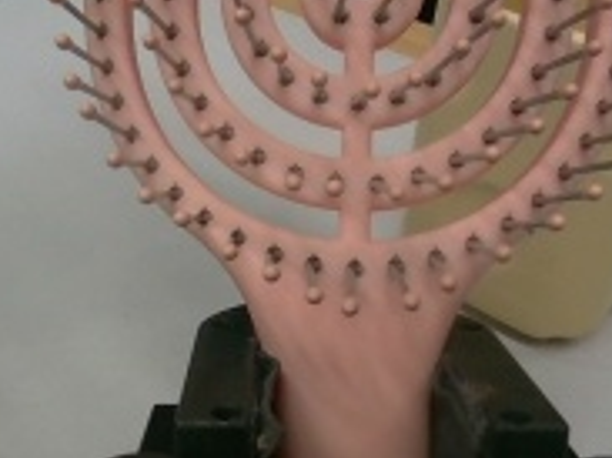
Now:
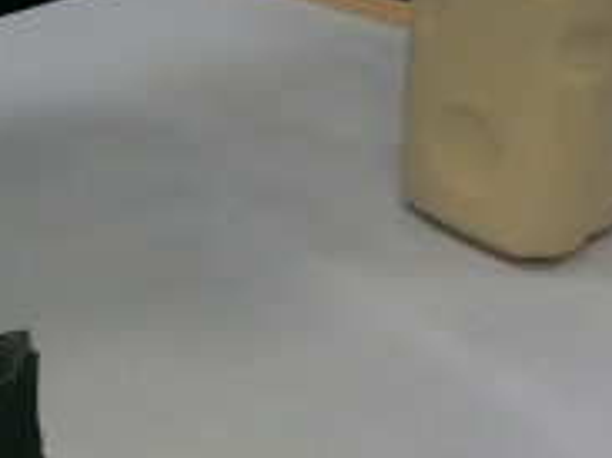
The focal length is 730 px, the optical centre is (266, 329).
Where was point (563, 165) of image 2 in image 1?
[597, 252]
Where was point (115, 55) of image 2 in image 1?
[60, 62]
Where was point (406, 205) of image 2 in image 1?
hidden
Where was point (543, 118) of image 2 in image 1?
[583, 206]
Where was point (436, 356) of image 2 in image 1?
out of view
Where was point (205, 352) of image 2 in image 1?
out of view
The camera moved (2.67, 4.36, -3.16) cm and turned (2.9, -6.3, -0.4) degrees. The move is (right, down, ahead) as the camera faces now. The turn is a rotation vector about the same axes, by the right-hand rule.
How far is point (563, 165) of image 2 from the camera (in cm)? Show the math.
Same point in image 1: (597, 252)
Lens distortion: small
Without the rotation = (597, 252) rotated by (-2.9, 6.3, 0.4) degrees = (698, 289)
Parallax in x = 698 - 563 = 135 px
Pixels from centre = 698 - 266 = 432 px
Depth = (focal length * move right - pixels from centre * move ahead) / parallax = (730 * 2.67 - 432 * (-3.16)) / 135 = (1949.1 - (-1365.12)) / 135 = 3314.22 / 135 = 24.5 cm
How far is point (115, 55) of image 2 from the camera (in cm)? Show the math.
Same point in image 1: (60, 62)
Lens distortion: small
Without the rotation = (60, 62) rotated by (-2.9, 6.3, 0.4) degrees = (149, 108)
Parallax in y = 108 - 55 = 53 px
Pixels from centre = 108 - 329 = -221 px
Depth = (focal length * move down - pixels from centre * move ahead) / parallax = (730 * 4.36 - (-221) * (-3.16)) / 53 = (3182.8 - 698.36) / 53 = 2484.44 / 53 = 46.9 cm
